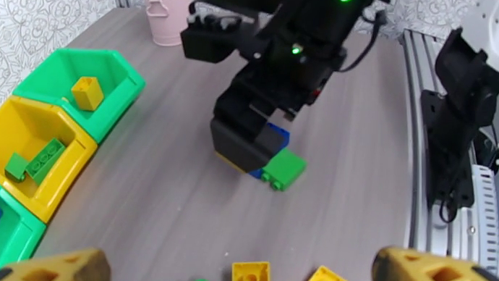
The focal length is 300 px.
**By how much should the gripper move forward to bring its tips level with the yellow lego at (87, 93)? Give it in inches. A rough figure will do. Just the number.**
12

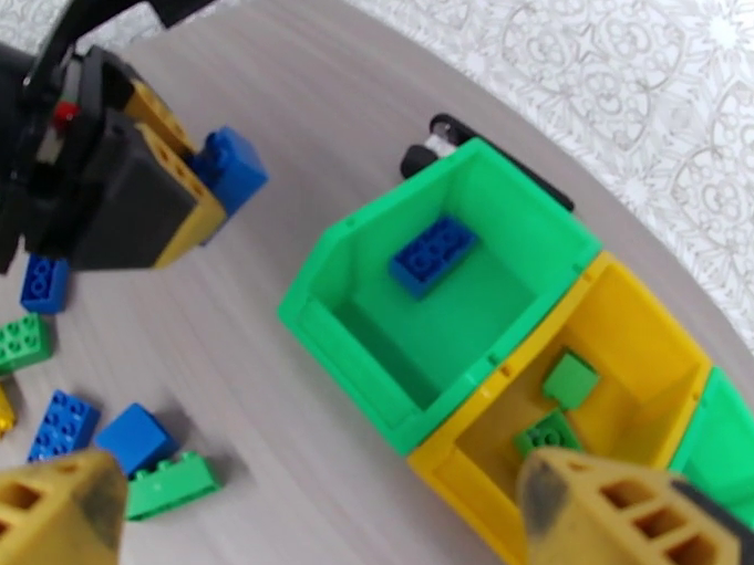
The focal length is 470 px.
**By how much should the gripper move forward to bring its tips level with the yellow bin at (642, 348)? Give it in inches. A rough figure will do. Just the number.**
6

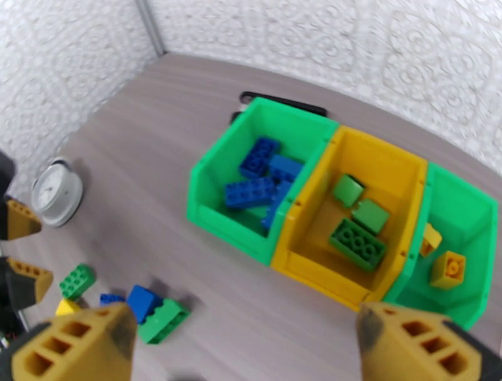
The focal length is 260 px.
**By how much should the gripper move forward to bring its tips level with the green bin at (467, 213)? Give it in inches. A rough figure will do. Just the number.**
6

